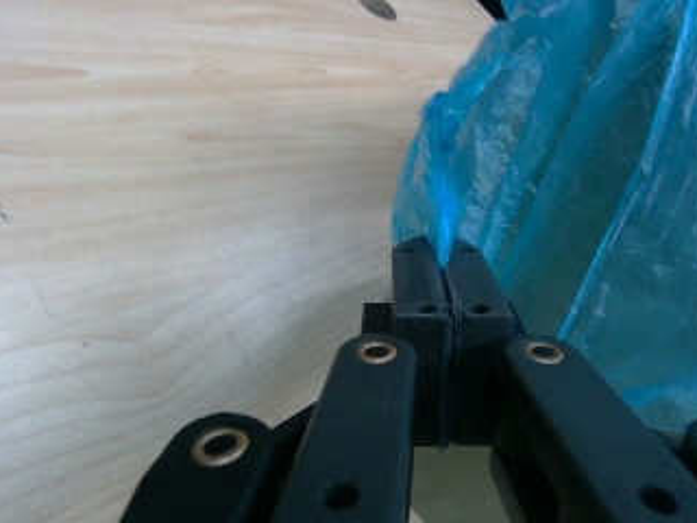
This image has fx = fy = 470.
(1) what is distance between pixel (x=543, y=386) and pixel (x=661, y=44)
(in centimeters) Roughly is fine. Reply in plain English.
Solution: Pixel (x=543, y=386) and pixel (x=661, y=44) sit about 13 cm from each other.
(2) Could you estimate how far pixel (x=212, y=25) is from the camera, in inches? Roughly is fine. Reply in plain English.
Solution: The depth of pixel (x=212, y=25) is 14 in.
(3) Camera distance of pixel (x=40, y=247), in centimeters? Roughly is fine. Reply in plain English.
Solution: Pixel (x=40, y=247) has a depth from the camera of 21 cm.
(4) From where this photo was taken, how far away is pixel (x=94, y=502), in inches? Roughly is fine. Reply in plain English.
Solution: The estimated depth of pixel (x=94, y=502) from the camera is 7 in.
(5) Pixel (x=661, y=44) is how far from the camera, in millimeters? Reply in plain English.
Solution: The distance between the lens and pixel (x=661, y=44) is 133 mm.
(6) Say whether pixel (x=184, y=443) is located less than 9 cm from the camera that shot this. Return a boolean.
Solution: true
